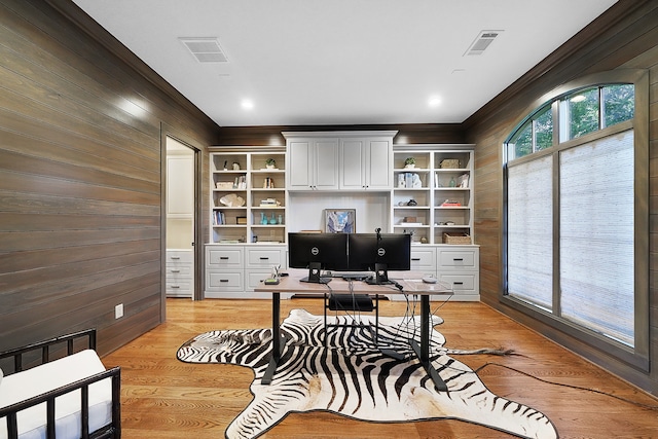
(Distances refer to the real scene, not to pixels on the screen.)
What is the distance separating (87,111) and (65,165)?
20.1 inches

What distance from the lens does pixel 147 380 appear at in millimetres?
2131

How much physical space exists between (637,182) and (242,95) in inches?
151

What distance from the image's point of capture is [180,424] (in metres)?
1.68

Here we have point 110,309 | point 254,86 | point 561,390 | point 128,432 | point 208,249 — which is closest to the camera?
point 128,432

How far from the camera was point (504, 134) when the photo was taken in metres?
3.61

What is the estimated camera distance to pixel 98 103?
2.40 m

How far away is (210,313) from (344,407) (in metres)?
2.51

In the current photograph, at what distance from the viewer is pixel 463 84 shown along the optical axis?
328 centimetres

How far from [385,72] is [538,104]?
1.65 m

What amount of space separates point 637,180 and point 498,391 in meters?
1.80

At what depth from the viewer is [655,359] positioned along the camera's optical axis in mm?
1895

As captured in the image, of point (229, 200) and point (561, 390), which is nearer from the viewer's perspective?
point (561, 390)

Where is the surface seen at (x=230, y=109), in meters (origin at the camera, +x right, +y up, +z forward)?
(-1.39, 1.55, 3.99)

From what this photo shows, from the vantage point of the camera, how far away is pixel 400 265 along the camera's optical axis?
2.38 meters

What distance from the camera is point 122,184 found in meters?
2.67

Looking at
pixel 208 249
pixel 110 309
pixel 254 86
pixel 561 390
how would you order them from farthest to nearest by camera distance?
pixel 208 249, pixel 254 86, pixel 110 309, pixel 561 390

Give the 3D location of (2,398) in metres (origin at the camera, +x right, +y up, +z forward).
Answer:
(-1.43, -0.78, 1.24)

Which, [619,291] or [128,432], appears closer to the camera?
[128,432]

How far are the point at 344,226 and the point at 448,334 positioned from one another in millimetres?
2221

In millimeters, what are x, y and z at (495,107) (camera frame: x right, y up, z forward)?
(2201, 1486, 3748)

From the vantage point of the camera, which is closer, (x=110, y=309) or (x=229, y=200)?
(x=110, y=309)

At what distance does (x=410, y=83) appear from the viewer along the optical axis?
324 cm
